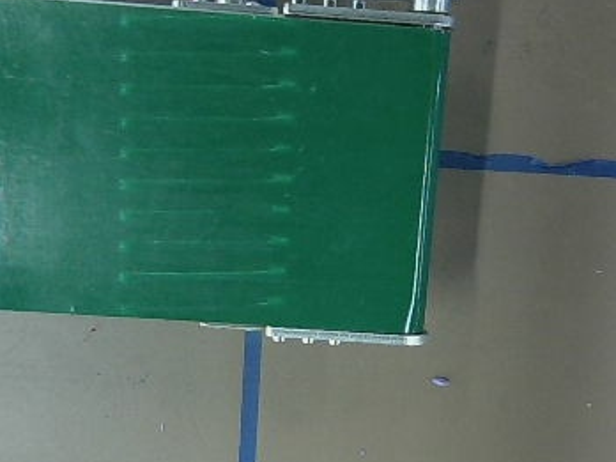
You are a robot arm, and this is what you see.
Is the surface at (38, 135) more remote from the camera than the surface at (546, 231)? No
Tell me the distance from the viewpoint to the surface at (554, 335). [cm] Estimated at 48.2 centimetres.
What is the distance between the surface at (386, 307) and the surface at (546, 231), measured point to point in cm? I'd say 12.7 centimetres.
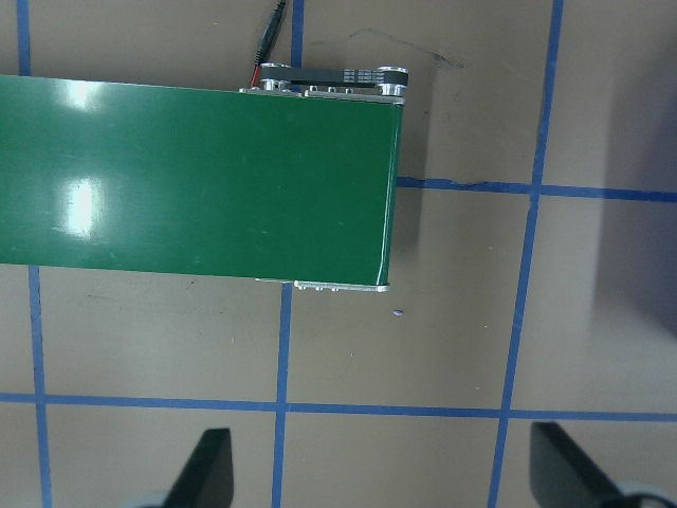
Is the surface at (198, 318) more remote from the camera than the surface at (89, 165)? Yes
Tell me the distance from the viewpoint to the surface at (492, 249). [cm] Estimated at 49.0 centimetres.
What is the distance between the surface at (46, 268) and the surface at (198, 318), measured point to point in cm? I'd say 15.3 centimetres.
